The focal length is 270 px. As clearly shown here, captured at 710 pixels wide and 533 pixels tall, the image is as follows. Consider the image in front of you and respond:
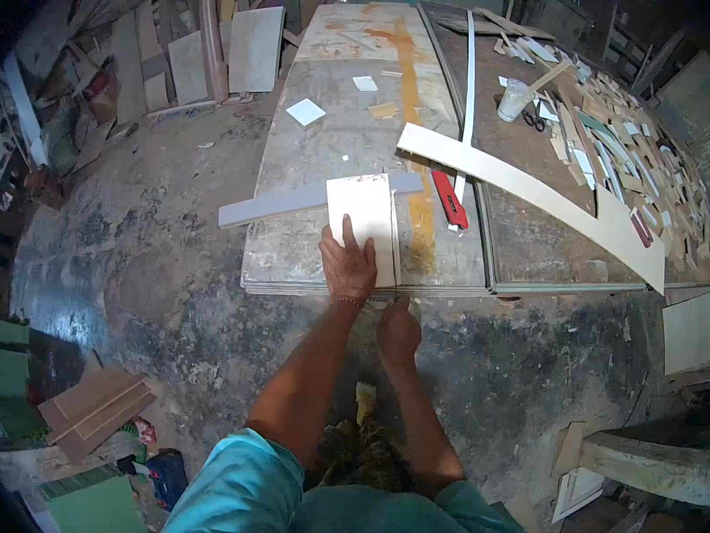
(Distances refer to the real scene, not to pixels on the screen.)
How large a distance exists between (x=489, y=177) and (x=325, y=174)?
31.1 cm

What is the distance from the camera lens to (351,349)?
3.972 ft

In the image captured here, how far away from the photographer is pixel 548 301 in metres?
1.19

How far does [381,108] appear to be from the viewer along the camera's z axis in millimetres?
550

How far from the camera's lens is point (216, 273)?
1276mm

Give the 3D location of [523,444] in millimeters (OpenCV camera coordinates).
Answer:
(875, 924, 996)

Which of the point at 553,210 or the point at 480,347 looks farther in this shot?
the point at 480,347

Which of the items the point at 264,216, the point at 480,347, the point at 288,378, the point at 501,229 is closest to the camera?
the point at 288,378

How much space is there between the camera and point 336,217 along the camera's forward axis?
0.43m

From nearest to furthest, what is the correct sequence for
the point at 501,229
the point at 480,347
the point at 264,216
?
1. the point at 501,229
2. the point at 264,216
3. the point at 480,347

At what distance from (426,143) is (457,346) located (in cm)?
98.7

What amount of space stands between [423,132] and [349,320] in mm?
375

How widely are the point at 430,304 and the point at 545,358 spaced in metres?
0.72

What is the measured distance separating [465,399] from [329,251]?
1.10 metres

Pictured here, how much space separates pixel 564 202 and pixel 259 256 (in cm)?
60.8

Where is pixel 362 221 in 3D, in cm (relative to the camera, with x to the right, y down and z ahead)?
(1.2, -7.1, 43.0)

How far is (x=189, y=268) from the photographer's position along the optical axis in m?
1.27

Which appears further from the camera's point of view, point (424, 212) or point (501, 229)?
point (424, 212)

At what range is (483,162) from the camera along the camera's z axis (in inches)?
17.84

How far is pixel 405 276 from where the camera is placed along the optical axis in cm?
45.3

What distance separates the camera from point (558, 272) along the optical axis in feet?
1.30

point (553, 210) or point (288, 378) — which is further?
point (553, 210)

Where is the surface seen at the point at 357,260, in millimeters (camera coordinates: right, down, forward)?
(3, -9, 417)
